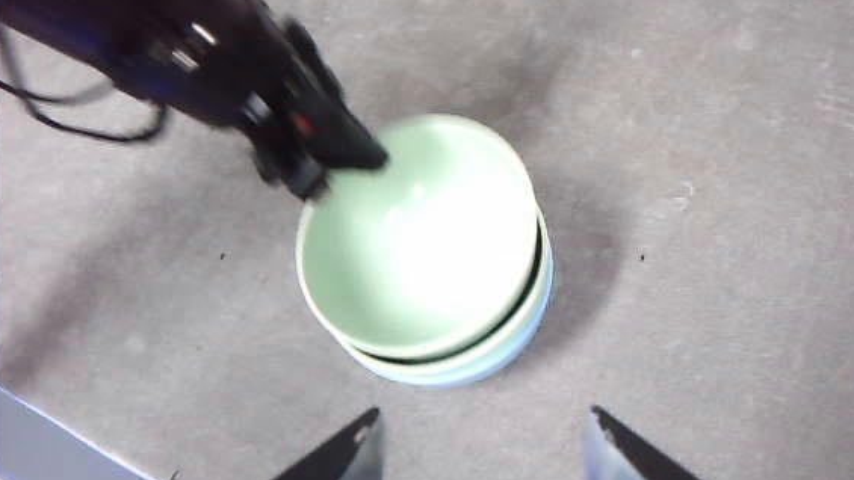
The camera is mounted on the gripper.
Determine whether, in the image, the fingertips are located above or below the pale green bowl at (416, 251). The fingertips appear below the pale green bowl at (416, 251) in the image.
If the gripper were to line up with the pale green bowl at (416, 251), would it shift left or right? Looks like left.
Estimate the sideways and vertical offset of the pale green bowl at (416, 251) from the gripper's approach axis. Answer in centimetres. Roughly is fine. The gripper should go 4 cm to the left and 4 cm down.
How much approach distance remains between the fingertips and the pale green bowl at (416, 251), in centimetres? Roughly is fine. Estimated 25 cm.
